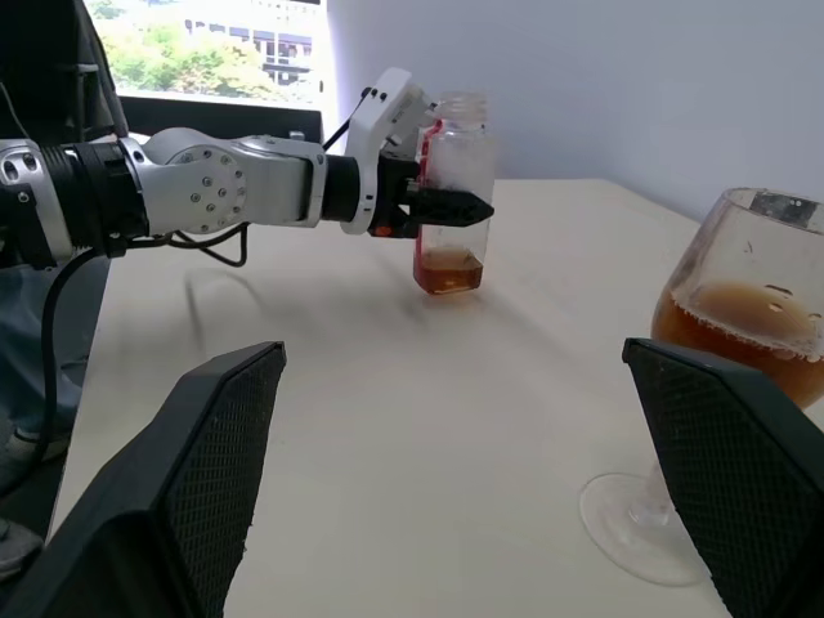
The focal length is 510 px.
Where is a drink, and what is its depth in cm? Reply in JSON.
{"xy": [444, 271], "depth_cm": 45.1}
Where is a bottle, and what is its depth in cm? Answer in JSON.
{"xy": [456, 147], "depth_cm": 38.4}
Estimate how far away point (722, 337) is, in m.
0.19
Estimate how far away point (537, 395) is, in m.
0.36
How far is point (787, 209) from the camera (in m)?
0.18
